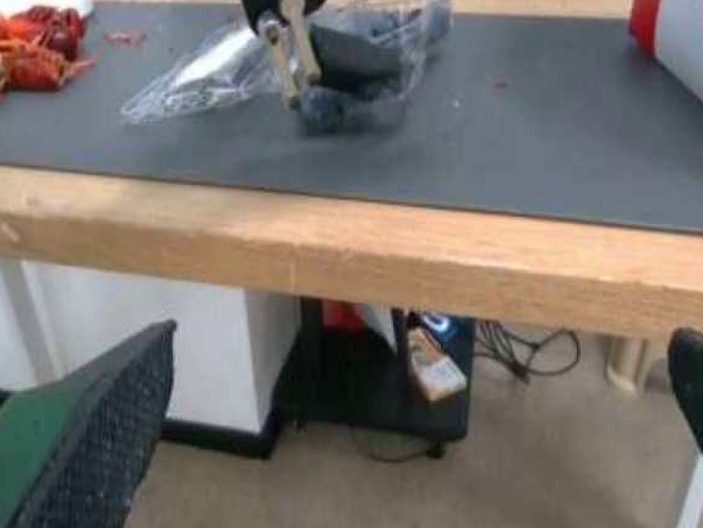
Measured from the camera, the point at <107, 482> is 94 millimetres away.
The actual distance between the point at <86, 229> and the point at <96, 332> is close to 1067 millimetres.
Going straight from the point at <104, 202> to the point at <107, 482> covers 246 millimetres.
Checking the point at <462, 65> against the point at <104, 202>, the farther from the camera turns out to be the point at <462, 65>.
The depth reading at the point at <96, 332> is 1283 millimetres.
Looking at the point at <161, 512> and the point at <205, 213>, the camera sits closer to the point at <205, 213>.
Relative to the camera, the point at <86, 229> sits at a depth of 307 millimetres.
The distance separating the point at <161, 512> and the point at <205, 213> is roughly 1024 millimetres.
